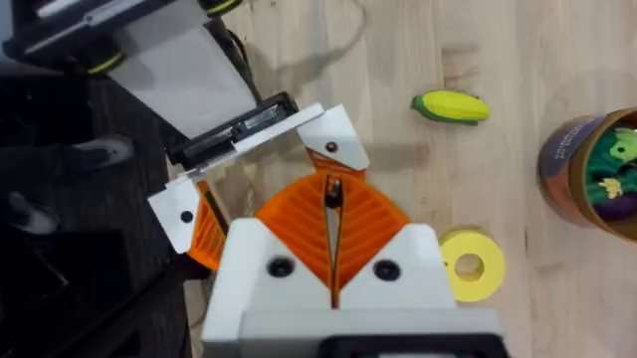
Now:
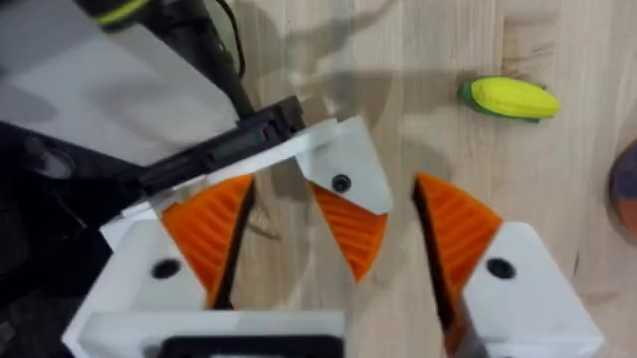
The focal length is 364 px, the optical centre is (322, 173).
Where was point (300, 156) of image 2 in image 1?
[300, 128]
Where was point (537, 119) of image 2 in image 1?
[476, 122]
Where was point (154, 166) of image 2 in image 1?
[197, 139]
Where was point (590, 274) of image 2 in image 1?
[538, 248]
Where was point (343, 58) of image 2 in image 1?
[322, 82]
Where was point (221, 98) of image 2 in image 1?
[245, 84]
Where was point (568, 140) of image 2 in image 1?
[502, 138]
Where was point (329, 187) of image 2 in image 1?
[323, 150]
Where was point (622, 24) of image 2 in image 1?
[526, 50]
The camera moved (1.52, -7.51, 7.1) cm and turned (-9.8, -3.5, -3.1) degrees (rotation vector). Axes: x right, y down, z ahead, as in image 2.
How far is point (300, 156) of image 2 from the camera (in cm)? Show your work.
Same point in image 1: (300, 128)
Lens distortion: small
With the camera's turn undone = (300, 128) rotated by (9.8, 3.5, 3.1) degrees = (326, 62)
Parallax in y = 62 − 156 = -94 px
Pixels from centre = 62 − 173 = -111 px
Depth = (focal length × move down − pixels from centre × move ahead) ÷ parallax = (364 × (-7.51) − (-111) × 7.1) ÷ (-94) = (-2733.64 − (-788.1)) ÷ (-94) = -1945.54 ÷ (-94) = 20.7 cm
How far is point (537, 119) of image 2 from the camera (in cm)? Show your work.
Same point in image 1: (476, 122)
Lens distortion: small
With the camera's turn undone = (476, 122) rotated by (9.8, 3.5, 3.1) degrees = (514, 64)
Parallax in y = 64 − 119 = -55 px
Pixels from centre = 64 − 173 = -109 px
Depth = (focal length × move down − pixels from centre × move ahead) ÷ parallax = (364 × (-7.51) − (-109) × 7.1) ÷ (-55) = (-2733.64 − (-773.9)) ÷ (-55) = -1959.74 ÷ (-55) = 35.6 cm
